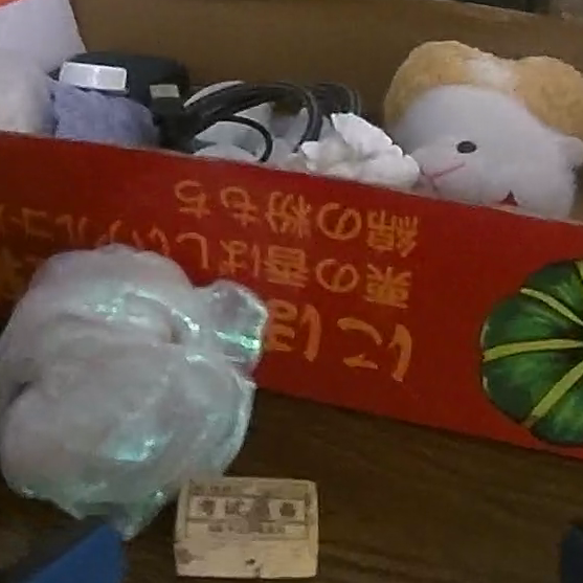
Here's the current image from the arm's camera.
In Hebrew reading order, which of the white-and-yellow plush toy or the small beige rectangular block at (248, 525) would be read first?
the white-and-yellow plush toy
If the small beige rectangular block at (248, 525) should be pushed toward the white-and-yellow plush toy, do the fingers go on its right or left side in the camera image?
left
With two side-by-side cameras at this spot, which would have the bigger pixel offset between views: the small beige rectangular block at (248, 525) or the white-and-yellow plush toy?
the small beige rectangular block
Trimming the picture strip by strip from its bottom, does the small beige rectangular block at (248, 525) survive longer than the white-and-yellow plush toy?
no
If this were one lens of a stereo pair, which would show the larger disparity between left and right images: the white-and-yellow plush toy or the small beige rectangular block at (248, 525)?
the small beige rectangular block
